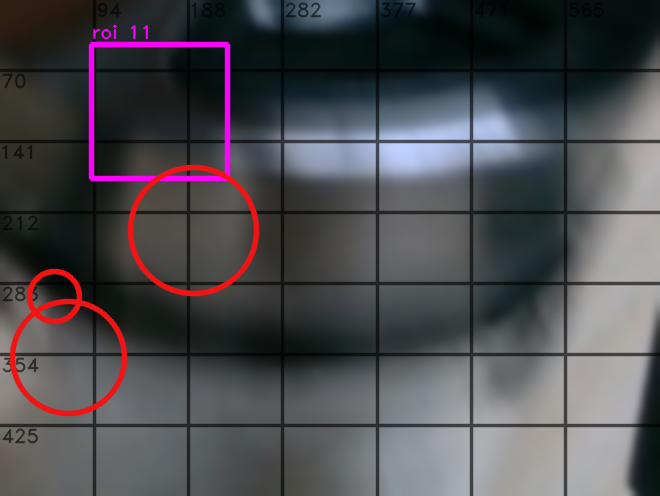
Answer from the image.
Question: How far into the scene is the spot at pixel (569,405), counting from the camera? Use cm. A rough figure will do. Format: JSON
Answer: {"answer_cm": 25}

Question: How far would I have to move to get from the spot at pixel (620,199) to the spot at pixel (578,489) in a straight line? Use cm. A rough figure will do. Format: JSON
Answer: {"answer_cm": 11}

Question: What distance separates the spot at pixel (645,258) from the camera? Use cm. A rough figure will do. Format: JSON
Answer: {"answer_cm": 29}

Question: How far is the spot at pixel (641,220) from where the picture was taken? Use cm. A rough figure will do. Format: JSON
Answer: {"answer_cm": 30}

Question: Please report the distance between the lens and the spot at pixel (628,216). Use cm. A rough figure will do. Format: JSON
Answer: {"answer_cm": 30}

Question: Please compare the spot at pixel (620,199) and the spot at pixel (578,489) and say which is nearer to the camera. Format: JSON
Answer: {"answer": "spot at pixel (578,489)"}

